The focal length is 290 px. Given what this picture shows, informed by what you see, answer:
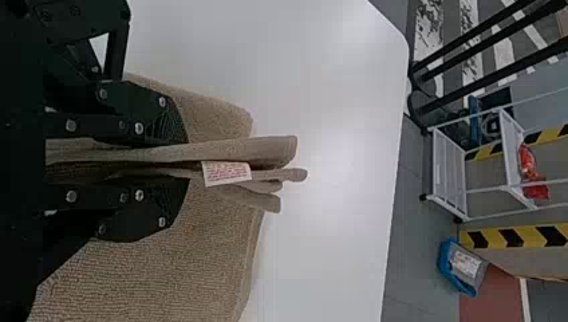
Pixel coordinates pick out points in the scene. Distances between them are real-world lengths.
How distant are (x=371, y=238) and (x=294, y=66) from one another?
26.4cm

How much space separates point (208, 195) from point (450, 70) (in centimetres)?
299.8

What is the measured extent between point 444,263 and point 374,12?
1.675 metres

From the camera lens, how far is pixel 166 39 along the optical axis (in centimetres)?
31.7

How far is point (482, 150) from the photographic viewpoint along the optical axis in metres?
2.114

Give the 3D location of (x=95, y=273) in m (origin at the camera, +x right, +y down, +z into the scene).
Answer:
(-0.143, 0.084, 0.215)

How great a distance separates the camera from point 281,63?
401 millimetres

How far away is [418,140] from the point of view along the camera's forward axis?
81.04 inches

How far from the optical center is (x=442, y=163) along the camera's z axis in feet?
6.546

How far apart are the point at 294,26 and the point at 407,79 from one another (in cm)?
200.4

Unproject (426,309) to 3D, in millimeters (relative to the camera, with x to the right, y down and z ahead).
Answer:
(774, 836, 1615)

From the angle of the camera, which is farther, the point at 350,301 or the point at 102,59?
the point at 350,301

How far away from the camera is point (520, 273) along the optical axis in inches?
84.18

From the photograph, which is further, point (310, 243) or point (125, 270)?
point (310, 243)

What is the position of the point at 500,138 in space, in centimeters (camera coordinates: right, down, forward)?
(154.2, -15.2, 209.8)

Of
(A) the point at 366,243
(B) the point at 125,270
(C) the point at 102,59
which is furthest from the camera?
(A) the point at 366,243

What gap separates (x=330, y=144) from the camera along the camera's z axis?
40.9 centimetres

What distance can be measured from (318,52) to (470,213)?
2005mm

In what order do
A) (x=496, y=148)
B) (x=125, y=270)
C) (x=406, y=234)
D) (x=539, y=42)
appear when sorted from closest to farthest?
1. (x=125, y=270)
2. (x=406, y=234)
3. (x=496, y=148)
4. (x=539, y=42)

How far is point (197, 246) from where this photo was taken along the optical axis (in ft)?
0.854

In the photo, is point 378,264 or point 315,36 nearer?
point 378,264

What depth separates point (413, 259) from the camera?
1669 mm

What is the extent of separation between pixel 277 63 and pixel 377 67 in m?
0.219
